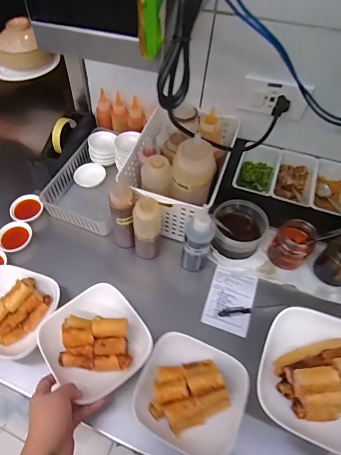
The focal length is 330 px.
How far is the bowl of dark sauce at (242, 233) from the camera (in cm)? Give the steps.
Edge pixels: (240, 199), (240, 259)
Physical size ≈ 11.7 cm
Size in the image = 259 − 199 = 60 px
Distance from the camera = focal length × physical size ÷ size in the image = 330 × 11.7 ÷ 60 = 64.3 cm
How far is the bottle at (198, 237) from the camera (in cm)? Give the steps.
Edge pixels: (202, 209), (193, 272)
Physical size ≈ 11.5 cm
Size in the image = √((202 − 193)² + (272 − 209)²) = 64 px
Distance from the camera = focal length × physical size ÷ size in the image = 330 × 11.5 ÷ 64 = 59.3 cm
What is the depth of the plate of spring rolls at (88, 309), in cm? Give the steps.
Edge pixels: (53, 376), (137, 313)
Physical size ≈ 16.0 cm
Size in the image = √((137 − 53)² + (376 − 313)²) = 105 px
Distance from the camera = focal length × physical size ÷ size in the image = 330 × 16.0 ÷ 105 = 50.3 cm
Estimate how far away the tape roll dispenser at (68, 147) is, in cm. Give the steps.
Edge pixels: (93, 115), (33, 184)
Physical size ≈ 21.4 cm
Size in the image = √((93 − 33)² + (184 − 115)²) = 91 px
Distance from the camera = focal length × physical size ÷ size in the image = 330 × 21.4 ÷ 91 = 77.6 cm
